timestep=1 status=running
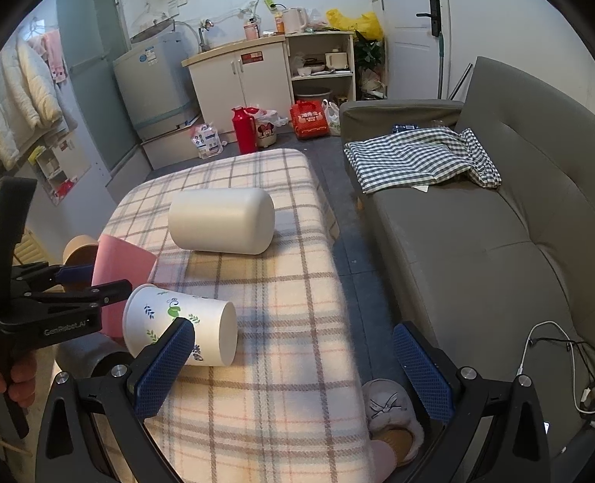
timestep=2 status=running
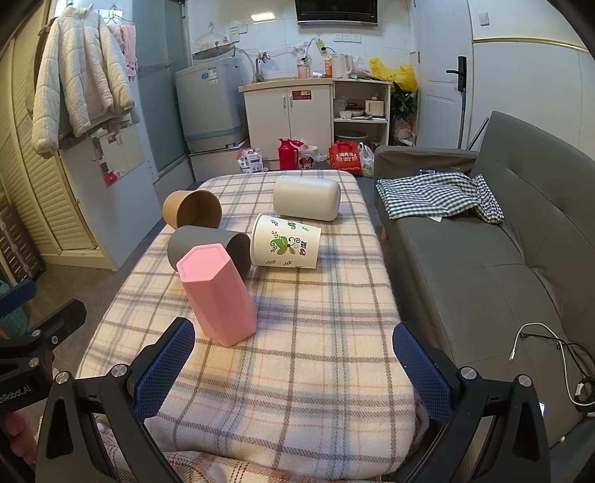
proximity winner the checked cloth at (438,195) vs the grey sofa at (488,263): the grey sofa
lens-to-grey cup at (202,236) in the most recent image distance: 27.3 centimeters
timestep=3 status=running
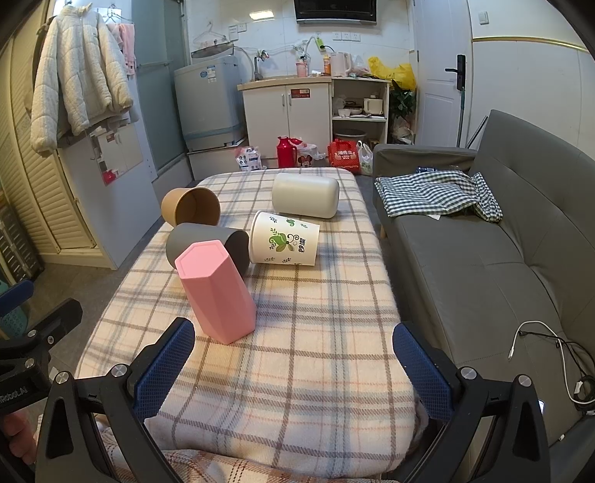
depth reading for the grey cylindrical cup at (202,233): 27.0 centimeters
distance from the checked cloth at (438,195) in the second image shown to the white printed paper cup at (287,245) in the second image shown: 78.7 centimeters
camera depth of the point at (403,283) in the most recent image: 67.8 centimeters
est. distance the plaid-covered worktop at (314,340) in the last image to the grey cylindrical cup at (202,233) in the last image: 17.8 centimeters
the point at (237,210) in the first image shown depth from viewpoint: 21.3 centimeters
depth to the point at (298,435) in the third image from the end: 13.3 centimeters
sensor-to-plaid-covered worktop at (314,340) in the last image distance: 22.7 centimeters
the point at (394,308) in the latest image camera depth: 25.0 centimeters
